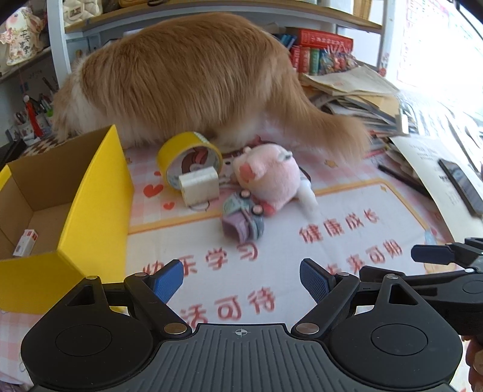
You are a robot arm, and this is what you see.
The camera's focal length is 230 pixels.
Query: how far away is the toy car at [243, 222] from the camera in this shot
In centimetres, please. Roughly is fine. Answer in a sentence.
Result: From the lens, the toy car at [243, 222] is about 25 centimetres away.
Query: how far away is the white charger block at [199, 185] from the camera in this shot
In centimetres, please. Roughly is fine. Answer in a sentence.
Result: From the lens, the white charger block at [199, 185] is about 29 centimetres away.
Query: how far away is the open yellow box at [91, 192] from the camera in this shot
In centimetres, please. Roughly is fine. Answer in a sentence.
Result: From the lens, the open yellow box at [91, 192] is about 18 centimetres away.
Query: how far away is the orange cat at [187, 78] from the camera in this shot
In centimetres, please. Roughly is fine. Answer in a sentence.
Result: From the lens, the orange cat at [187, 78] is about 29 centimetres away.
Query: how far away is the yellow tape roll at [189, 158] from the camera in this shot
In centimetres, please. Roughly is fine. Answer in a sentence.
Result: From the lens, the yellow tape roll at [189, 158] is about 33 centimetres away.
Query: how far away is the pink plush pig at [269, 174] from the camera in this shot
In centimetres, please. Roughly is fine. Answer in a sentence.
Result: From the lens, the pink plush pig at [269, 174] is about 26 centimetres away.
